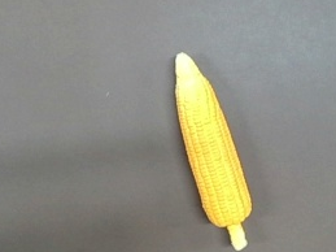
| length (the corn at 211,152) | 21cm. |
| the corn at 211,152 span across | 5cm. |
